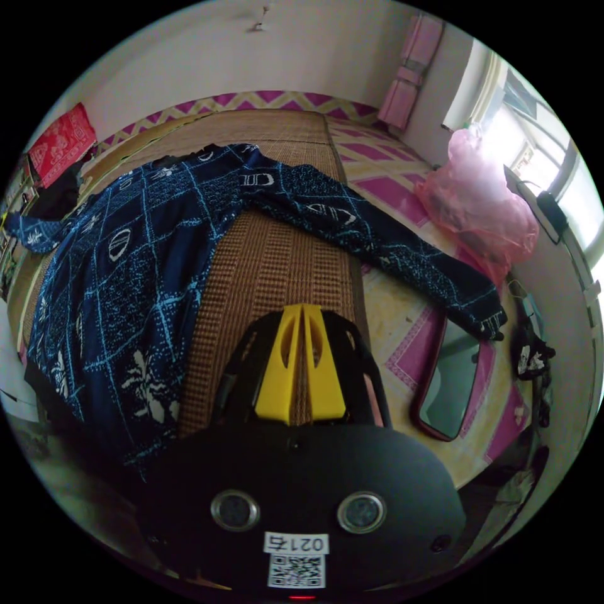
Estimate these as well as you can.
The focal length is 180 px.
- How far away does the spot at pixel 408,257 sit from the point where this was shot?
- 28.3 centimeters
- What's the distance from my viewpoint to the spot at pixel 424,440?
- 17.2 centimeters
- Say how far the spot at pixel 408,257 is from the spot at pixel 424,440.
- 29.7 centimeters
